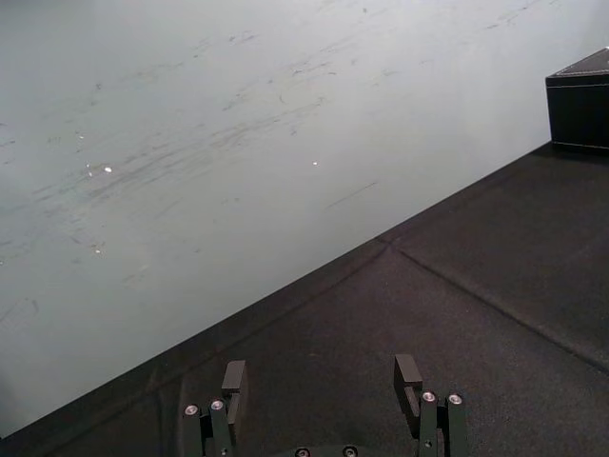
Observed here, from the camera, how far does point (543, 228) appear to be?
16.66 inches

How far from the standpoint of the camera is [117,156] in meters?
0.584

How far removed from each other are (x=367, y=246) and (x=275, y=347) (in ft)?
0.704

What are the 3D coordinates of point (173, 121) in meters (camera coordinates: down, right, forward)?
(-0.167, -0.208, 0.584)

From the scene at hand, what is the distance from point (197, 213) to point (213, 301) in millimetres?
162

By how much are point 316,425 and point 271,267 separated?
0.375 m

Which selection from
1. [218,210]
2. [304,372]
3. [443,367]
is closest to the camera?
[443,367]

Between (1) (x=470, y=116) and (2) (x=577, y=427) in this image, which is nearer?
(2) (x=577, y=427)

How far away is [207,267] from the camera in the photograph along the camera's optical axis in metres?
0.653

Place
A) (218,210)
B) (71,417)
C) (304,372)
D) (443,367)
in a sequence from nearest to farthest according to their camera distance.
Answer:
(443,367) < (304,372) < (71,417) < (218,210)

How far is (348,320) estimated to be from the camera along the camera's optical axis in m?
0.439

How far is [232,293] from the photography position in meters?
0.676

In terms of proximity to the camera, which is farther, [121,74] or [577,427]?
[121,74]

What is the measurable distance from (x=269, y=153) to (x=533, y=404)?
0.493 m

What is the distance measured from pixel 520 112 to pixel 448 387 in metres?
0.643

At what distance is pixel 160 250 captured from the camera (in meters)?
0.630

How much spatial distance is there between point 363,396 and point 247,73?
48.8 cm

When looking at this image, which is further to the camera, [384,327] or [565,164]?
[565,164]

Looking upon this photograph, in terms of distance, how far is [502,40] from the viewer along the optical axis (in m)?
0.678

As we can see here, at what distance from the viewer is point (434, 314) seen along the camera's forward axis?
15.18 inches

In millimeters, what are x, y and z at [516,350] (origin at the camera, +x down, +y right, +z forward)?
(98, 166, 299)

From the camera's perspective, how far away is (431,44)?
0.642 m

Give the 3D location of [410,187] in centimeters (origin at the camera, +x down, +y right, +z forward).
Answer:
(-7.8, 19.3, 70.8)
